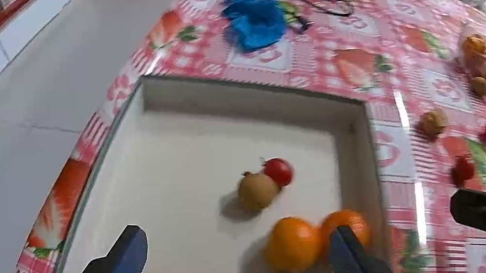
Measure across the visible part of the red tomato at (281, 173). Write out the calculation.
Physical span ~ 2.4 cm
Opposite edges: (267, 160), (291, 182)
Span in the image = sqrt((291 - 267)**2 + (182 - 160)**2) = 33 px
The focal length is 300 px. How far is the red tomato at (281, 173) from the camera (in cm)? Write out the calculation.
Depth = focal length * physical span / span in the image = 300 * 2.4 / 33 = 21.8 cm
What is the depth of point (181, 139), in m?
0.26
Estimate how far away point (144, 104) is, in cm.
27.2
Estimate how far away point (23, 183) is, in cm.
86.1
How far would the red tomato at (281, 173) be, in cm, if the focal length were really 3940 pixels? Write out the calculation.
Depth = focal length * physical span / span in the image = 3940 * 2.4 / 33 = 286.5 cm
